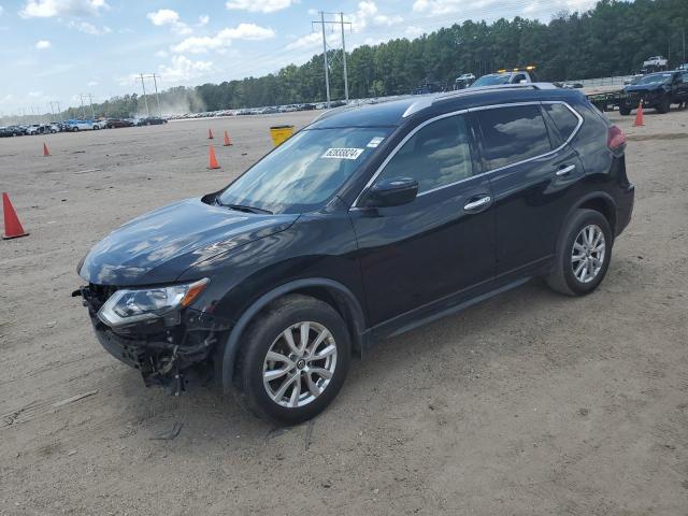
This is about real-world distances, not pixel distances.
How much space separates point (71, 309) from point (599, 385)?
479 cm

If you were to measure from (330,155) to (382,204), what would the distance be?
74 centimetres

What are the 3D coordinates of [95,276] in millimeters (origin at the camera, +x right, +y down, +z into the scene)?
(-1505, 114, 3475)

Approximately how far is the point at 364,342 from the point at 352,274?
0.47 meters

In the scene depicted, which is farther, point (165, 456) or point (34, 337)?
point (34, 337)

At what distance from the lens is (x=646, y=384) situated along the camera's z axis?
3646 mm

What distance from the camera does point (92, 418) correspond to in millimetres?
3729

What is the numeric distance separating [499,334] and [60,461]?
124 inches

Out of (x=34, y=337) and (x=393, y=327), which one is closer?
(x=393, y=327)

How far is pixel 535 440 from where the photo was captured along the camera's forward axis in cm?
317

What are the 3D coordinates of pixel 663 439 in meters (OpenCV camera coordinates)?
(1.73, 0.98, 3.11)

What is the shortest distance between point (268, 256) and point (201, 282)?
1.33 feet

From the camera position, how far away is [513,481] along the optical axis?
2.87 meters

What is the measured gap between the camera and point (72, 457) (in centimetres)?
335

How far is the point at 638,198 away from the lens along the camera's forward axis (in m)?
8.68

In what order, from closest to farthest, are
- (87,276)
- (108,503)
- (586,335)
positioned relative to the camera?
(108,503) < (87,276) < (586,335)

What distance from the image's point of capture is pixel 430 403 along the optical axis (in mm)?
3627

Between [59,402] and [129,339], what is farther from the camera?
[59,402]

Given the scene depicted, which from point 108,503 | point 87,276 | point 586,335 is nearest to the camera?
point 108,503

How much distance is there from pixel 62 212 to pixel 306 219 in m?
9.54

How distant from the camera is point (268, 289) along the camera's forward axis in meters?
3.30

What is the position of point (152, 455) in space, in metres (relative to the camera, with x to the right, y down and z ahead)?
(-1.11, 1.14, 3.31)

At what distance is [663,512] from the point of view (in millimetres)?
2602
